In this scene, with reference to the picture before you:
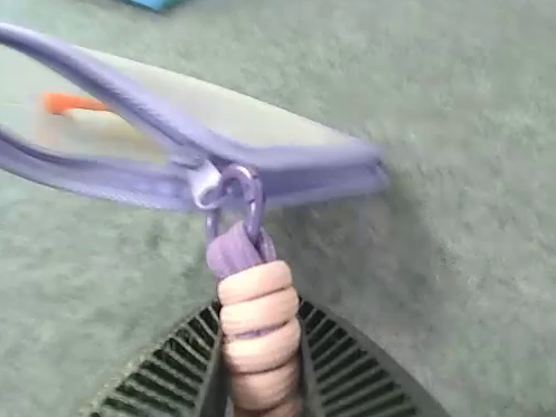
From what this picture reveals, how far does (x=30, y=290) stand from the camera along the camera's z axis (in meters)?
0.303

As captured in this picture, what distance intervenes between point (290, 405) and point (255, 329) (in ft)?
0.066

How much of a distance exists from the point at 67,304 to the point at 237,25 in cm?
28.9

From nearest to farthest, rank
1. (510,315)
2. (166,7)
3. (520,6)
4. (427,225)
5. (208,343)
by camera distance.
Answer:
(208,343) < (510,315) < (427,225) < (520,6) < (166,7)

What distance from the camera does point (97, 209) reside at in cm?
33.7

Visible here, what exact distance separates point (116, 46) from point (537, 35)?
35.8 centimetres

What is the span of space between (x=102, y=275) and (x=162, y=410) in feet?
0.741

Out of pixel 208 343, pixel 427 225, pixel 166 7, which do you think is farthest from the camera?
pixel 166 7

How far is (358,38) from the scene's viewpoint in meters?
0.412

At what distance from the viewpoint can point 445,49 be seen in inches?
15.06

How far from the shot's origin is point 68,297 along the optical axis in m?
0.294

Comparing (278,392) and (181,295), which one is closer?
(278,392)

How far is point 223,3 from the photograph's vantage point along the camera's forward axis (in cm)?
48.8

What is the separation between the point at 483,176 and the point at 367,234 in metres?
0.081

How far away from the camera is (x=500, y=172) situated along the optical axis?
0.972 feet

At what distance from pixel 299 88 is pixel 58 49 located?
260 millimetres

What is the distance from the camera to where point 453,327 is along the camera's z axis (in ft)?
0.790

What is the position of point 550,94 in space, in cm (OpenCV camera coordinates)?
(18.4, -7.7, 33.1)

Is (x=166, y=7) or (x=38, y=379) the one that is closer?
(x=38, y=379)

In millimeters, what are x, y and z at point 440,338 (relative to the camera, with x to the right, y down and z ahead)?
(77, 62, 239)

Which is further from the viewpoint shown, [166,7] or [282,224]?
[166,7]

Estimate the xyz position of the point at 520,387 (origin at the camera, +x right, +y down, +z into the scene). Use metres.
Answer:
(0.106, 0.078, 0.218)

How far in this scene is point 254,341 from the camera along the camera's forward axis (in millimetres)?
111
